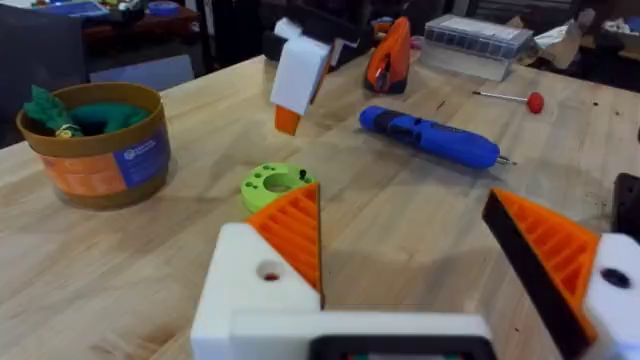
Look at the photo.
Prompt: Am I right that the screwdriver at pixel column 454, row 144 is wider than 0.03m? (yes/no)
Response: Yes.

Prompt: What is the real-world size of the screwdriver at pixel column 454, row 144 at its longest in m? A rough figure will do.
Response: 0.23m.

